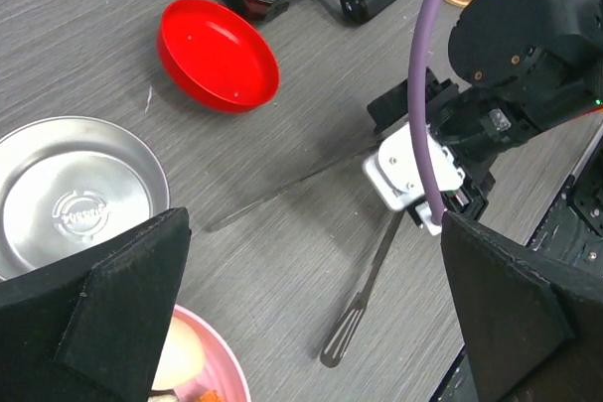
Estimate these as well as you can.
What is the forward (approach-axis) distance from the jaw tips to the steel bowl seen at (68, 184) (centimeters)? approximately 11.2 centimeters
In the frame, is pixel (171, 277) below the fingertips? yes
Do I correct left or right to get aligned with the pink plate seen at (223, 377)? left
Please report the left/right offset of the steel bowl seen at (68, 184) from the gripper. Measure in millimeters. left: 186 millimeters
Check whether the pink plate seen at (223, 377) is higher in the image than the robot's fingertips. no
